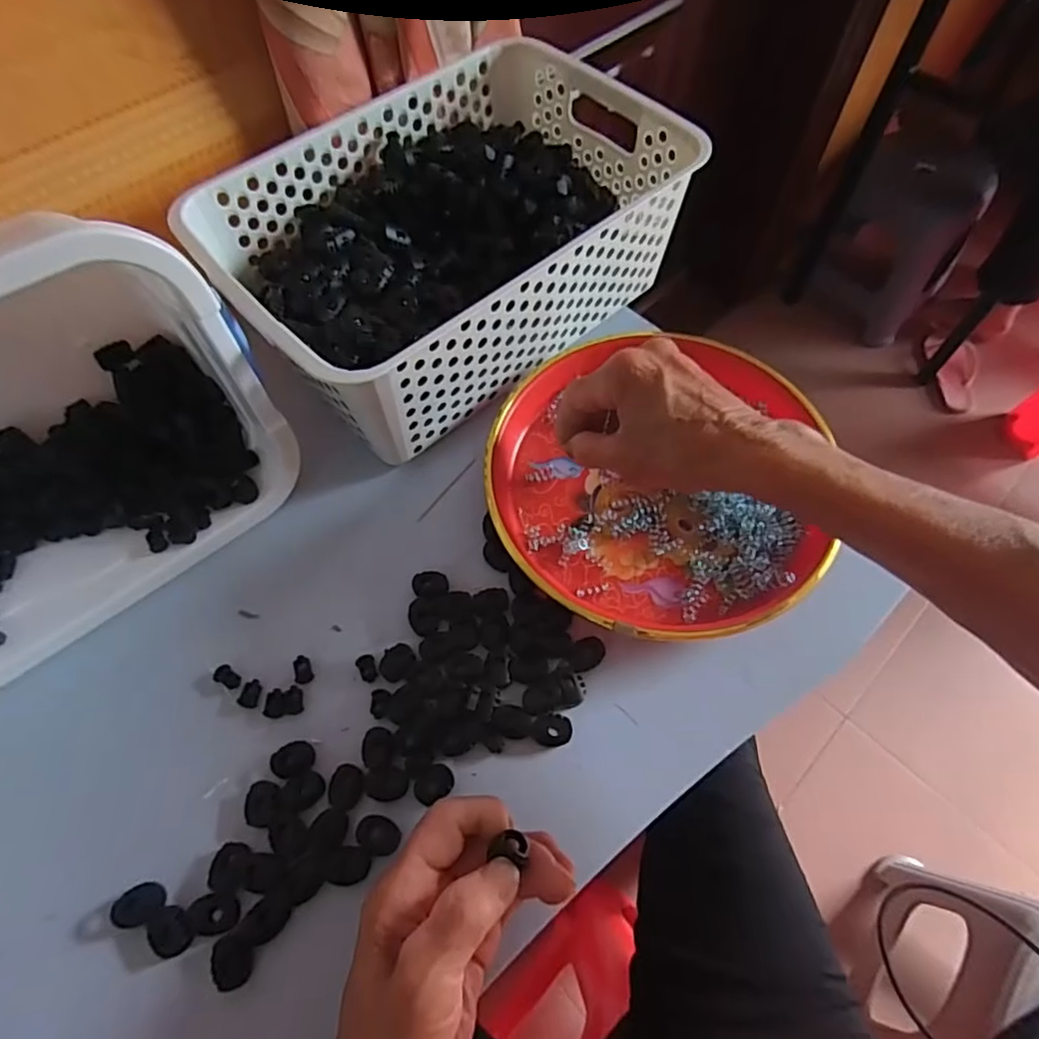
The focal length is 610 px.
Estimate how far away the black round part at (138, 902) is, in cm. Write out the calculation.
Edge pixels: (115, 926), (160, 883)
Real size ≈ 3.0 cm
Size in pixels = sqrt((160 - 115)^2 + (926 - 883)^2) = 62 px
Depth = focal length * real size / size in pixels = 610 * 3.0 / 62 = 29.5 cm
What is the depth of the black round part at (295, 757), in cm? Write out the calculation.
Edge pixels: (269, 760), (315, 760)
Real size ≈ 2.5 cm
Size in pixels = 315 - 269 = 46 px
Depth = focal length * real size / size in pixels = 610 * 2.5 / 46 = 33.2 cm
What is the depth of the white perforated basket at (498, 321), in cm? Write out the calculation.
Edge pixels: (276, 351), (638, 93)
Real size ≈ 31.5 cm
Size in pixels = sqrt((638 - 276)^2 + (351 - 93)^2) = 445 px
Depth = focal length * real size / size in pixels = 610 * 31.5 / 445 = 43.2 cm
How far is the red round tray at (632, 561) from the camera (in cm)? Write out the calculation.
Edge pixels: (487, 438), (833, 440)
Real size ≈ 22.4 cm
Size in pixels = sqrt((833 - 487)^2 + (440 - 438)^2) = 346 px
Depth = focal length * real size / size in pixels = 610 * 22.4 / 346 = 39.5 cm
